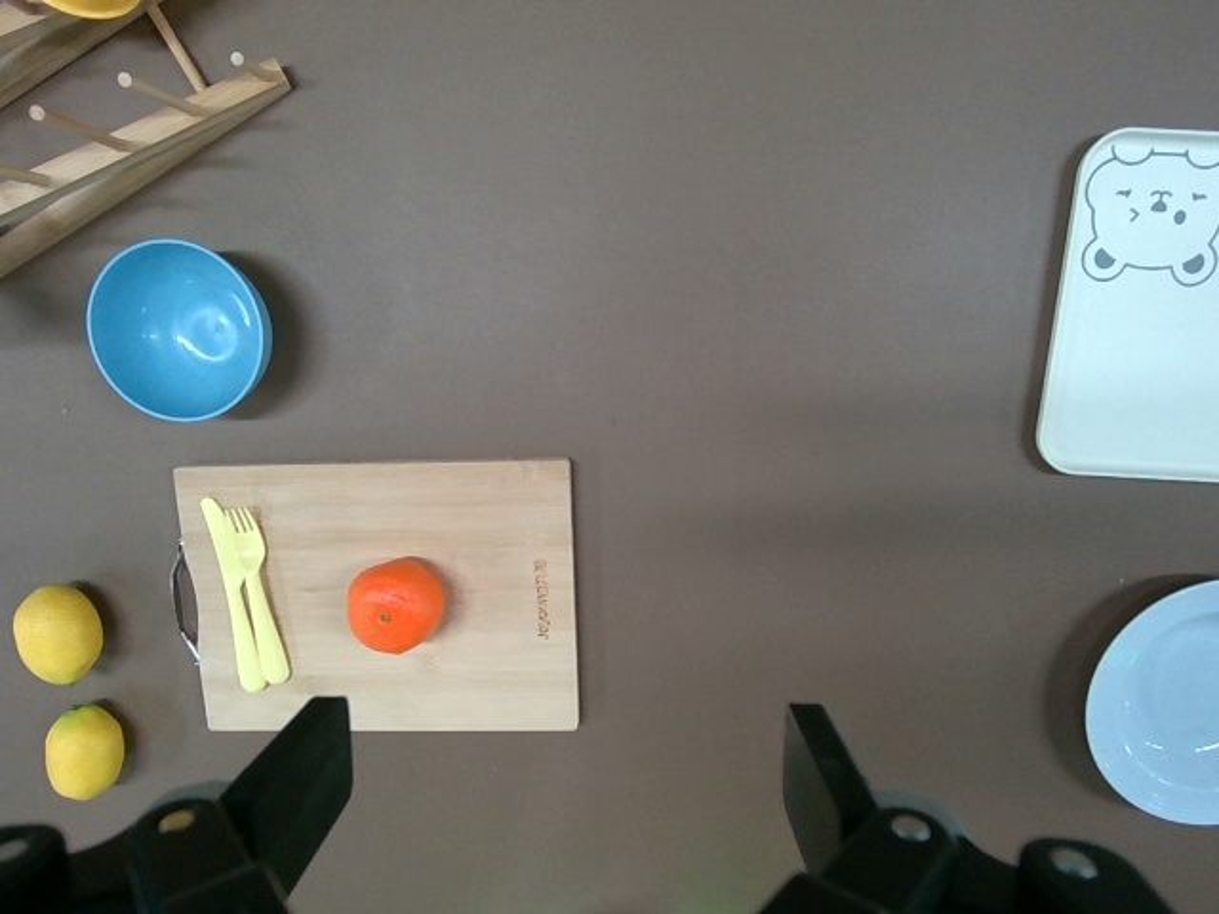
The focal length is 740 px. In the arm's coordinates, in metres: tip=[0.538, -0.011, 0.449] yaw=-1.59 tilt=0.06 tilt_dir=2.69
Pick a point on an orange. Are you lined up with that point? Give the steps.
Orange: at (395, 598)
Spot straight below the gripper: (616, 464)
Error right in the image ≈ -0.170 m
Error up in the image ≈ -0.093 m
Image right, in the arm's axes = (cos(yaw), sin(yaw)) = (cos(-1.59), sin(-1.59)) = (-0.019, -1.000)
Image up, in the arm's axes = (-sin(yaw), cos(yaw)) = (1.000, -0.019)
Move = error right × image right + error up × image up = -0.170 × (-0.019, -1.000) + (-0.093) × (1.000, -0.019) = (-0.090, 0.172) m
New position = tip + move = (0.538, -0.011) + (-0.090, 0.172) = (0.448, 0.161) m
Distance to move = √((-0.090)² + 0.172²) = 0.194 m
Lined up (within 0.02 m)? 0.194 ≥ 0.02, so no
